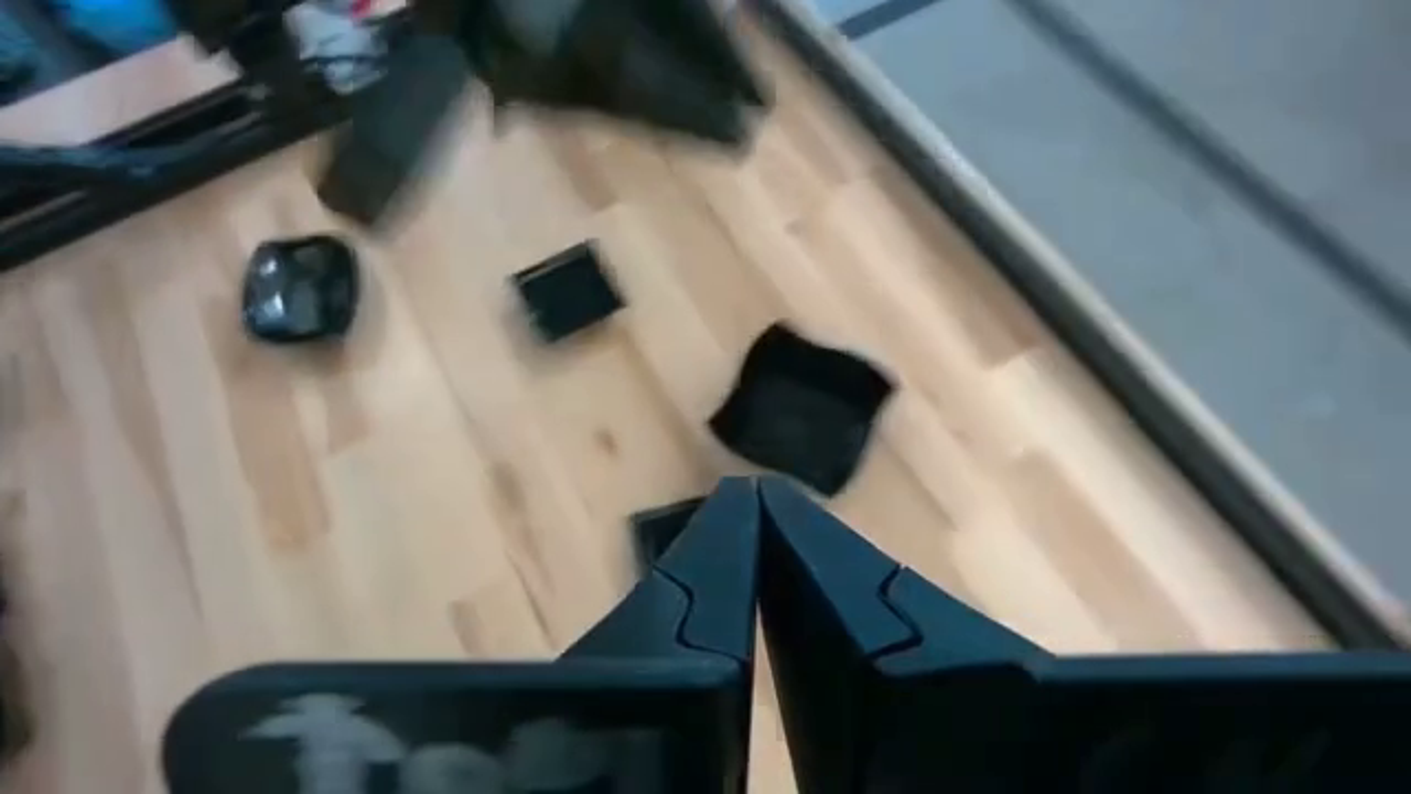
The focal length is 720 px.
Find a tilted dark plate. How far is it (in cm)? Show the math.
Position in the image: (799, 409)
Endpoints: (739, 379), (869, 438)
Size in pixels = sqrt((869 - 739)^2 + (438 - 379)^2) = 143 px
Physical size: about 8.7 cm
Distance from the camera = focal length * physical size / size in pixels = 720 * 8.7 / 143 = 43.8 cm
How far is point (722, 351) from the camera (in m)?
0.47
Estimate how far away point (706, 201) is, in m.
0.52
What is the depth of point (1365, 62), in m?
1.60
